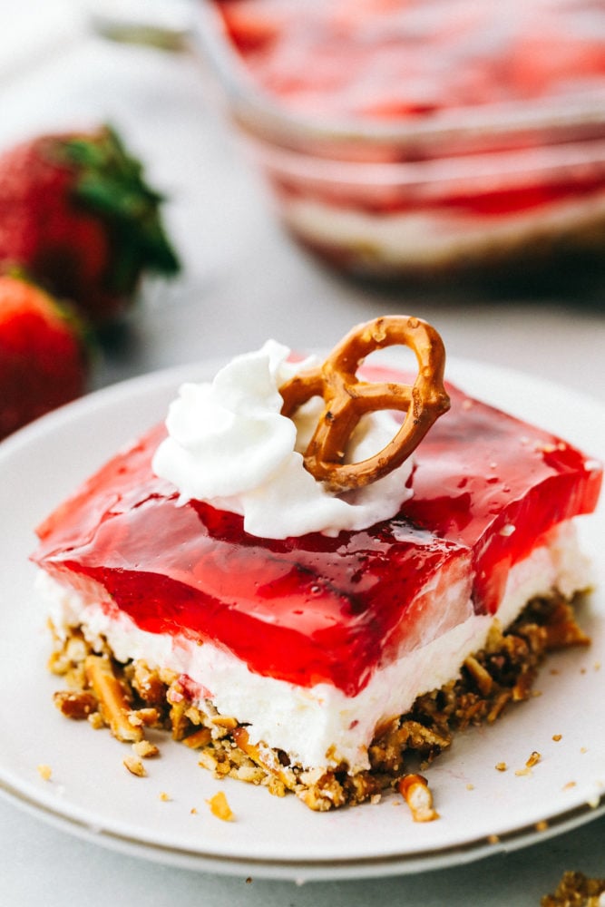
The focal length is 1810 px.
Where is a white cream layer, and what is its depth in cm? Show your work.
Location: (325, 707)
Endpoints: (57, 629), (588, 584)
Span in the image = √((588 - 57)² + (629 - 584)²) = 533 px
Physical span ≈ 9.6 cm
Depth = focal length · physical span / span in the image = 1810 · 9.6 / 533 = 32.6 cm
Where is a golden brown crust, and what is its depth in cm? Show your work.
Location: (272, 765)
Endpoints: (65, 715), (584, 642)
Span in the image = √((584 - 65)² + (715 - 642)²) = 524 px
Physical span ≈ 9.6 cm
Depth = focal length · physical span / span in the image = 1810 · 9.6 / 524 = 33.2 cm
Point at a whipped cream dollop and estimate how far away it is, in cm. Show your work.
Location: (268, 453)
Endpoints: (170, 409), (398, 509)
Span in the image = √((398 - 170)² + (509 - 409)²) = 249 px
Physical span ≈ 4.6 cm
Depth = focal length · physical span / span in the image = 1810 · 4.6 / 249 = 33.4 cm
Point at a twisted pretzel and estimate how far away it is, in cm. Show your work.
Location: (368, 399)
Endpoints: (310, 472), (430, 325)
Span in the image = √((430 - 310)² + (472 - 325)²) = 190 px
Physical span ≈ 3.5 cm
Depth = focal length · physical span / span in the image = 1810 · 3.5 / 190 = 33.3 cm
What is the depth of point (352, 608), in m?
0.310
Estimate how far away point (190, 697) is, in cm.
33.4
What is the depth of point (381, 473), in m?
0.325
